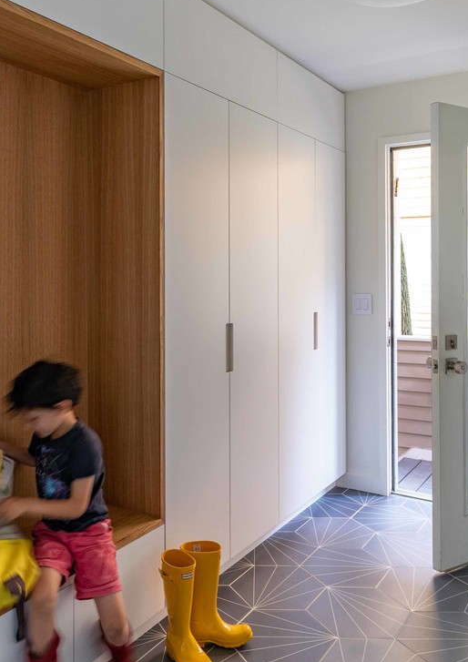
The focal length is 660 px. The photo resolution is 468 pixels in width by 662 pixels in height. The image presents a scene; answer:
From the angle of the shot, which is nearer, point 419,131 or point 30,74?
point 30,74

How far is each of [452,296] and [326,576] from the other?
1.38 m

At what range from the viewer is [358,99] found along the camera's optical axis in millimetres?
4092

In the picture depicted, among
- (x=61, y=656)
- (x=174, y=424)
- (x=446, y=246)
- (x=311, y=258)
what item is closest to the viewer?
(x=61, y=656)

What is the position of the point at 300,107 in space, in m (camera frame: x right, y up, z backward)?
(0.35, 1.19, -3.55)

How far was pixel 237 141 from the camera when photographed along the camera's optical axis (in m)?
2.93

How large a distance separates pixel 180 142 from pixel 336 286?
1767 mm

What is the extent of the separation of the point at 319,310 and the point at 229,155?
123cm

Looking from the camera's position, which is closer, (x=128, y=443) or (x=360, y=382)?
(x=128, y=443)

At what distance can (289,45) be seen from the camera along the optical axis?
329 centimetres

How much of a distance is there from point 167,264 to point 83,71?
74cm

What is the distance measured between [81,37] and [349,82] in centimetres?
225

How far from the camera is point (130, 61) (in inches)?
90.1

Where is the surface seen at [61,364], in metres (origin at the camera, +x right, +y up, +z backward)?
(-0.53, -0.10, -2.00)

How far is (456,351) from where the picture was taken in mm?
3030

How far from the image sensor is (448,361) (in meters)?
3.00

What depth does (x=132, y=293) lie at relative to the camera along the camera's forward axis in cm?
250

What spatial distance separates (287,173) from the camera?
3.40 m

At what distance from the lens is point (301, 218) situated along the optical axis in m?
3.57

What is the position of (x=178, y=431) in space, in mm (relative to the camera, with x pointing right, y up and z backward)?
(-218, -391, -2551)

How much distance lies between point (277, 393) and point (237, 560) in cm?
83

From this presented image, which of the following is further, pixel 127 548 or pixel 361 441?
pixel 361 441

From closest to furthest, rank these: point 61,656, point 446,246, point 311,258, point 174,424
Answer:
point 61,656
point 174,424
point 446,246
point 311,258
